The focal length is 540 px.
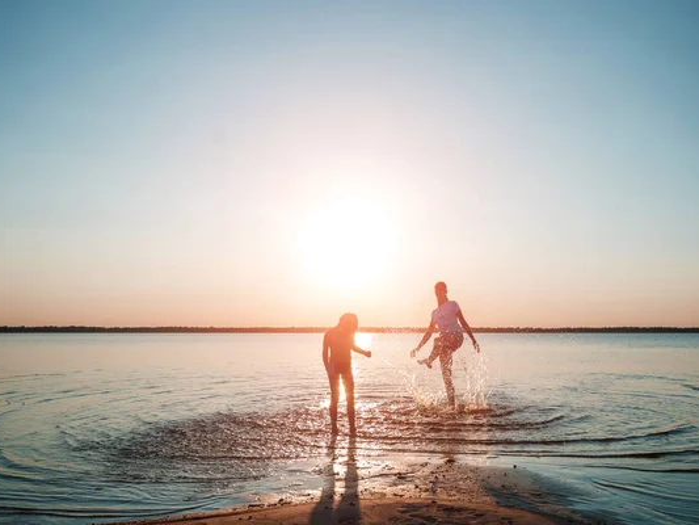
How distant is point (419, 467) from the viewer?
8.24m

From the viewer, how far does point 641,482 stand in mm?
7608

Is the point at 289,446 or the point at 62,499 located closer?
the point at 62,499

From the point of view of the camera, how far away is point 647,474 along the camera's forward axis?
8.06 meters

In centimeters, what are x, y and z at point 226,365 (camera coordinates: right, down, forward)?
(-849, 713, 3731)

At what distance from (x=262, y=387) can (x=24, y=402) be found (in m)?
8.15

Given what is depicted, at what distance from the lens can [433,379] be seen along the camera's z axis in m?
25.1

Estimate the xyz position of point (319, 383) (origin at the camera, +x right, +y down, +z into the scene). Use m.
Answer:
(-1.29, 5.22, 23.14)

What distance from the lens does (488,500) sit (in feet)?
21.1

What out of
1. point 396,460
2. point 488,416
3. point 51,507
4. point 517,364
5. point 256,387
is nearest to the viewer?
point 51,507

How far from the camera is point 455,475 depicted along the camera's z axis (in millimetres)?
7703

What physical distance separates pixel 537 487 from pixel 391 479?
6.37 ft

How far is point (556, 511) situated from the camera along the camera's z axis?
6.11 metres

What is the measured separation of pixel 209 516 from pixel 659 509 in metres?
5.26

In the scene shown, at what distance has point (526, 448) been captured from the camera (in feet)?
32.6

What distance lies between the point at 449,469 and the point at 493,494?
1459 millimetres

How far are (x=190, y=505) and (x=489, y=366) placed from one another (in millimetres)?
30232

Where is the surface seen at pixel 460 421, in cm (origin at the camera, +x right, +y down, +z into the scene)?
(266, 381, 1283)

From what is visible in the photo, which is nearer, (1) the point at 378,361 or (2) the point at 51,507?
(2) the point at 51,507

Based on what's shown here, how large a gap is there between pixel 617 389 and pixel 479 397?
6511 mm

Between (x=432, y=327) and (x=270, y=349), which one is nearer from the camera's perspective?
(x=432, y=327)

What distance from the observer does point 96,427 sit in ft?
42.0

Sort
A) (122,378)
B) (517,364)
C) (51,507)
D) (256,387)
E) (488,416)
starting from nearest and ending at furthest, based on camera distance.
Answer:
(51,507)
(488,416)
(256,387)
(122,378)
(517,364)
